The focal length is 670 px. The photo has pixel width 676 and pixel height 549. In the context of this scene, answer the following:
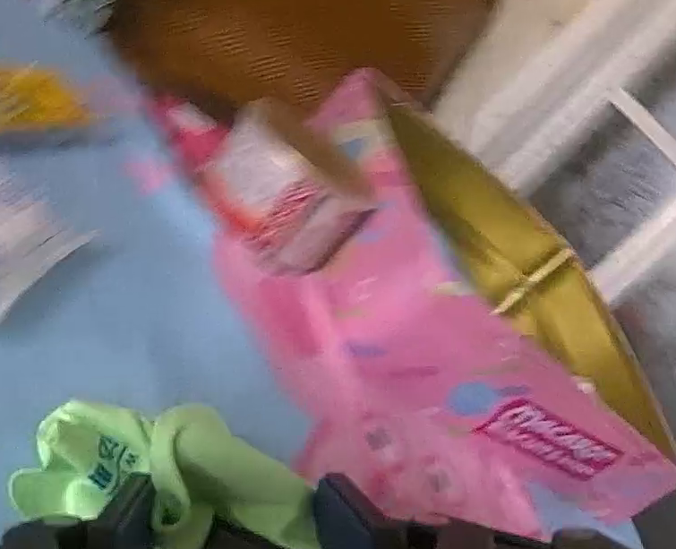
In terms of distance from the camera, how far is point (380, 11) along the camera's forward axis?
1.946ft

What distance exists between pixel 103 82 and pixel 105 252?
0.17 metres

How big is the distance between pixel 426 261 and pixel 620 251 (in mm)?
421

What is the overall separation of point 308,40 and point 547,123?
0.34 meters

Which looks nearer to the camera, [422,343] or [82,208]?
[82,208]

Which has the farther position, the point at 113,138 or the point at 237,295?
the point at 113,138

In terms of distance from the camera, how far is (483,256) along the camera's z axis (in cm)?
65.9

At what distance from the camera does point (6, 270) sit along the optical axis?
0.19 meters

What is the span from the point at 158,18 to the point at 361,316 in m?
0.33

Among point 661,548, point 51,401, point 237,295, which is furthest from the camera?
point 661,548

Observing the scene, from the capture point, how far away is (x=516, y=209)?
0.63 m

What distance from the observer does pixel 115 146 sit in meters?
0.32

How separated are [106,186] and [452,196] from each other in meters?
0.40

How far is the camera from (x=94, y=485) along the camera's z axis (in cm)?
15.0

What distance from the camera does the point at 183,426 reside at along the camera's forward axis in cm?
14.7

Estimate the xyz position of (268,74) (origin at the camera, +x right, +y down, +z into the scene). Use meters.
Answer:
(-0.060, -0.182, 0.587)

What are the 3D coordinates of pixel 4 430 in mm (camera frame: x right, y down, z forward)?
(-91, 42, 164)

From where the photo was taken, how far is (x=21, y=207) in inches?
8.46

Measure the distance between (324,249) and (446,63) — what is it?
40.6 cm

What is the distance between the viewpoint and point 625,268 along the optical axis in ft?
2.10

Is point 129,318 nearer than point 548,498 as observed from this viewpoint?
Yes

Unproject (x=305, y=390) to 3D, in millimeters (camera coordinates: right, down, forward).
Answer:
(-13, 49, 279)

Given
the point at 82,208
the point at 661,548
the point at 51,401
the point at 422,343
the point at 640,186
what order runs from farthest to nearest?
the point at 640,186 > the point at 661,548 > the point at 422,343 > the point at 82,208 > the point at 51,401
